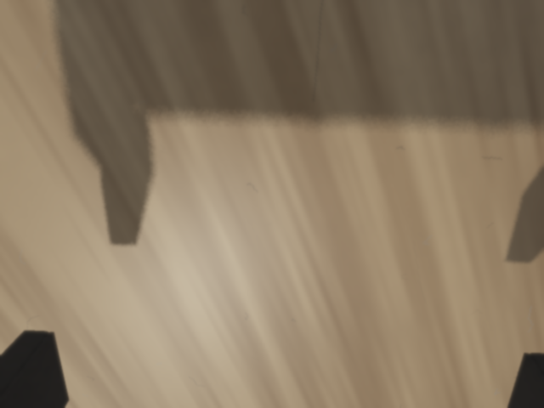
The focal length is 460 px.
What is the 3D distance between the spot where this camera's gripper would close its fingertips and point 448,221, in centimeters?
5.0

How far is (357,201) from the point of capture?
0.102 m

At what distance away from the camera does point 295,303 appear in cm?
11.5

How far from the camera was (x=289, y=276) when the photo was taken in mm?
112

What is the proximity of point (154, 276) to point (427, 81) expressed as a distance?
77 millimetres

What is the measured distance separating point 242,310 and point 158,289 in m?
0.022

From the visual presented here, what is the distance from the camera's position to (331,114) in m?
0.094

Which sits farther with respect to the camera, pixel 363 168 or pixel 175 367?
pixel 175 367

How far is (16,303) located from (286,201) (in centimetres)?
7.7

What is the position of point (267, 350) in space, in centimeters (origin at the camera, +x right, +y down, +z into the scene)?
(-0.1, 3.9, 12.2)

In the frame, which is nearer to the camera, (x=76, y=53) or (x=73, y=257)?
(x=76, y=53)

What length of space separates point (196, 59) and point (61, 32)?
27 millimetres

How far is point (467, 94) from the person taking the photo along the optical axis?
9.1 centimetres

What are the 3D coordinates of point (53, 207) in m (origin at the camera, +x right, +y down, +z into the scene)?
(-0.051, 0.001, 0.107)

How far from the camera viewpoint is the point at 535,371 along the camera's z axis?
3.06 inches

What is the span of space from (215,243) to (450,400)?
0.259ft

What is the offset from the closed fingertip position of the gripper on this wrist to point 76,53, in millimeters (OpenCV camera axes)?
(-42, -64, 5)

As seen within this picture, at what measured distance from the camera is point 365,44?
0.088 meters

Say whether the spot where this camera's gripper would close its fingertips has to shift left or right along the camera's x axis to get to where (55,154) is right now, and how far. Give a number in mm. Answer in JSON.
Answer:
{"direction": "left", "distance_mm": 50}

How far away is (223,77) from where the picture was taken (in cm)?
9.2

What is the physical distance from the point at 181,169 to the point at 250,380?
64mm

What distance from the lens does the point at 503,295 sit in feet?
0.362

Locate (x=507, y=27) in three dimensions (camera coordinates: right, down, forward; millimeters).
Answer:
(44, -33, 86)
